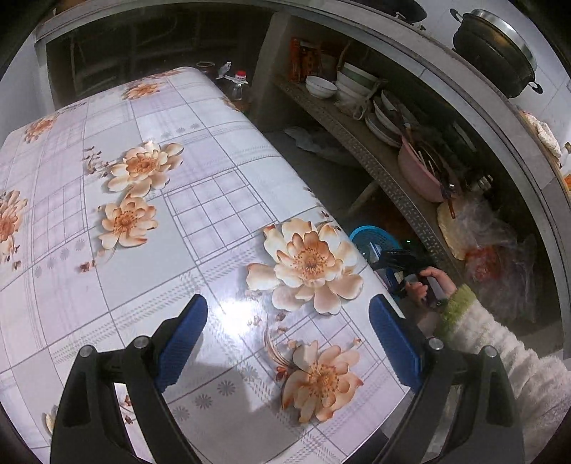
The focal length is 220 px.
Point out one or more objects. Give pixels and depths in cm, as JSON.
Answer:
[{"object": "floral table", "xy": [143, 250], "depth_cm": 18.1}]

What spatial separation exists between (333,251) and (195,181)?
17.9cm

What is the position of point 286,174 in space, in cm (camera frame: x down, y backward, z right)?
(-8.8, -28.5, 0.1)

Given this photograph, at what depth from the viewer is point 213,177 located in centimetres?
24.7

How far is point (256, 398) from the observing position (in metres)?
0.151

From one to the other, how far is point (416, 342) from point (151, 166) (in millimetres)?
302

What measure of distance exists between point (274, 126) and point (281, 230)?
993 millimetres

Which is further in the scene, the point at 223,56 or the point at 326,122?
the point at 223,56

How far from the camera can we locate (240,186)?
25.2 centimetres

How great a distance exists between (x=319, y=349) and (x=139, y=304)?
0.559 ft

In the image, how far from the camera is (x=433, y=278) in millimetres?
404

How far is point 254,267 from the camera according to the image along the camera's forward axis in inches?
8.27

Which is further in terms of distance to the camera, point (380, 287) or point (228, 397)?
point (380, 287)

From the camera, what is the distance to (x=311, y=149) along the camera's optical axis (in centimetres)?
106.9

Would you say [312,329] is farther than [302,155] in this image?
No

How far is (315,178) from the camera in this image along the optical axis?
39.50 inches

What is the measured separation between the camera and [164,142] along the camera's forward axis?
0.253 m

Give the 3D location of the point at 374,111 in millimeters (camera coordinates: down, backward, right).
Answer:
(-475, -668, 329)
